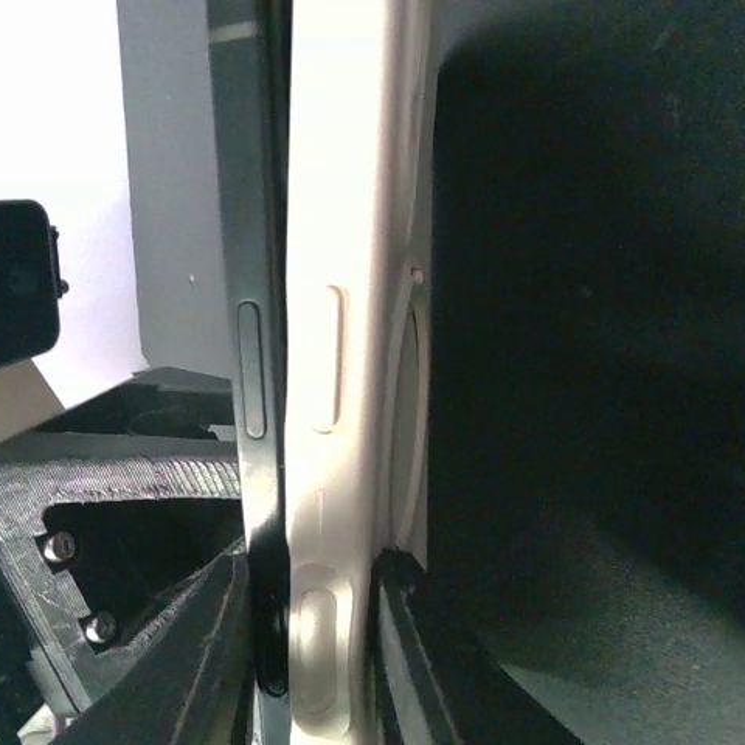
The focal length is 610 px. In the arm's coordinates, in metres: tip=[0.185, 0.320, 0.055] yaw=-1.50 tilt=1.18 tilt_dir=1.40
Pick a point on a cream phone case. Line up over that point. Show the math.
Cream phone case: pixel (365, 53)
Going straight down, the gripper lands at: (312, 585)
Offset right in the image ≈ 0.013 m
Offset up in the image ≈ 0.073 m
Image right, in the arm's axes = (cos(yaw), sin(yaw)) = (cos(-1.50), sin(-1.50)) = (0.071, -0.997)
Image up, in the arm's axes = (-sin(yaw), cos(yaw)) = (0.997, 0.071)
Move = offset right × image right + offset up × image up = 0.013 × (0.071, -0.997) + 0.073 × (0.997, 0.071) = (0.074, -0.008) m
Goal = tip + move = (0.185, 0.320) + (0.074, -0.008) = (0.259, 0.312) m
Length of the move = √(0.074² + (-0.008)²) = 0.074 m
Already lined up (within 0.02 m)? 0.074 ≥ 0.02, so no
